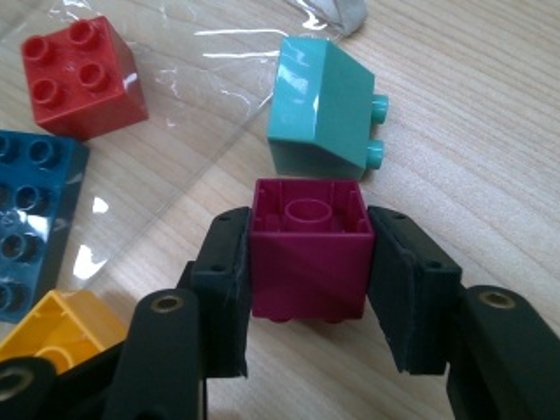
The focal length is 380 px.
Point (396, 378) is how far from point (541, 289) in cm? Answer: 5.3 cm
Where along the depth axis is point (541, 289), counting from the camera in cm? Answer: 11.7 cm
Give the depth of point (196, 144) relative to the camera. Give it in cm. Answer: 13.6 cm
